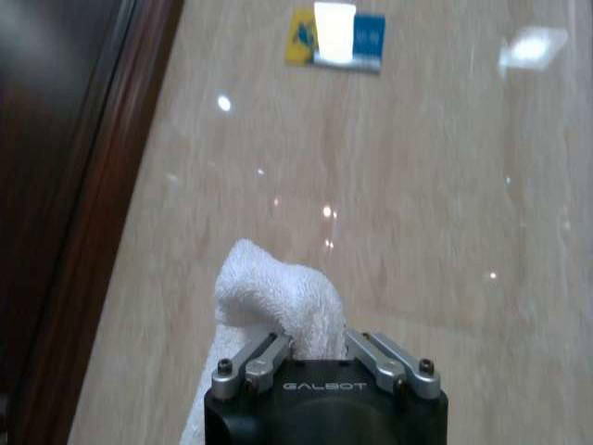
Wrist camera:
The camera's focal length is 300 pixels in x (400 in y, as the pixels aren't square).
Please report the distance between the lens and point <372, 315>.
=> 29.5cm
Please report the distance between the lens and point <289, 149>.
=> 34.3cm
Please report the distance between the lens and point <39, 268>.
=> 44.1cm
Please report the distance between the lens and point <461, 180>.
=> 31.1cm
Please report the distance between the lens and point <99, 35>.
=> 52.6cm
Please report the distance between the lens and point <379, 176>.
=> 32.3cm
